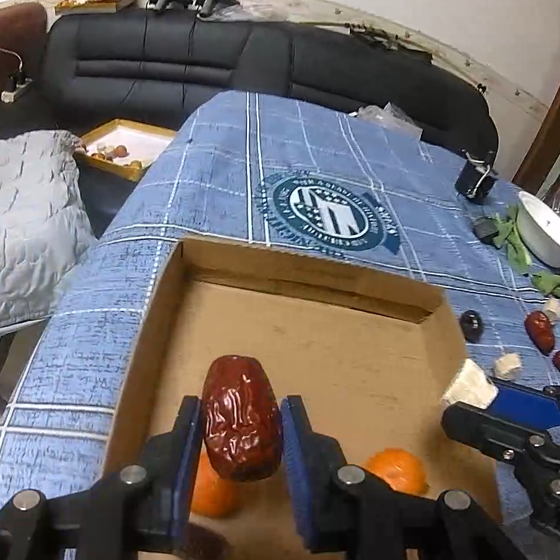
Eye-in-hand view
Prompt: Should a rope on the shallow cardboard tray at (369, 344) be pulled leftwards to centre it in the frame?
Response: yes

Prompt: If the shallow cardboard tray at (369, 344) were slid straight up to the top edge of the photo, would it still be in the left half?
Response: no

